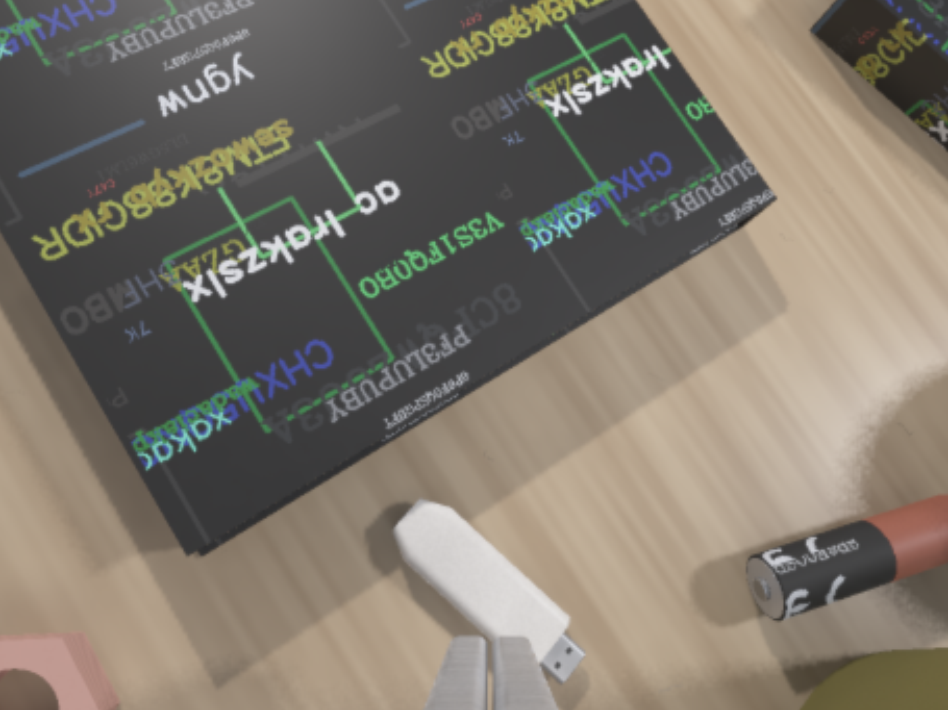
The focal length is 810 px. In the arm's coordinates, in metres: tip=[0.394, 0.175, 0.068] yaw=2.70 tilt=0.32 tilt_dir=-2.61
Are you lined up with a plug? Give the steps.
Plug: at (484, 586)
Spot straight below the gripper: (459, 645)
Gap right in the image: about 0.004 m
Gap up in the image: about 0.012 m
Image right, in the arm's axes = (cos(yaw), sin(yaw)) = (cos(2.70), sin(2.70)) = (-0.904, 0.427)
Image up, in the arm's axes = (-sin(yaw), cos(yaw)) = (-0.427, -0.904)
Move = gap right * image right + gap up * image up = 0.004 * (-0.904, 0.427) + 0.012 * (-0.427, -0.904) = (-0.009, -0.009) m
New position = tip + move = (0.394, 0.175) + (-0.009, -0.009) = (0.385, 0.166) m
Distance to move = sqrt((-0.009)^2 + (-0.009)^2) = 0.013 m
Lined up (within 0.02 m)? 0.013 < 0.02, so yes
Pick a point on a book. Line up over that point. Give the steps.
Book: at (288, 132)
Spot straight below the gripper: (459, 645)
Gap right in the image: about -0.038 m
Gap up in the image: about 0.104 m
Image right, in the arm's axes = (cos(yaw), sin(yaw)) = (cos(2.70), sin(2.70)) = (-0.904, 0.427)
Image up, in the arm's axes = (-sin(yaw), cos(yaw)) = (-0.427, -0.904)
Move = gap right * image right + gap up * image up = -0.038 * (-0.904, 0.427) + 0.104 * (-0.427, -0.904) = (-0.010, -0.110) m
New position = tip + move = (0.394, 0.175) + (-0.010, -0.110) = (0.384, 0.065) m
Distance to move = sqrt((-0.010)^2 + (-0.110)^2) = 0.110 m
Lined up before moving (within 0.02 m)? 0.110 >= 0.02, so no
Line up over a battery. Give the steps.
Battery: at (861, 556)
Spot straight below the gripper: (459, 645)
Gap right in the image: about 0.084 m
Gap up in the image: about 0.017 m
Image right, in the arm's axes = (cos(yaw), sin(yaw)) = (cos(2.70), sin(2.70)) = (-0.904, 0.427)
Image up, in the arm's axes = (-sin(yaw), cos(yaw)) = (-0.427, -0.904)
Move = gap right * image right + gap up * image up = 0.084 * (-0.904, 0.427) + 0.017 * (-0.427, -0.904) = (-0.083, 0.021) m
New position = tip + move = (0.394, 0.175) + (-0.083, 0.021) = (0.311, 0.196) m
Distance to move = sqrt((-0.083)^2 + 0.021^2) = 0.086 m
Lined up before moving (within 0.02 m)? 0.086 >= 0.02, so no
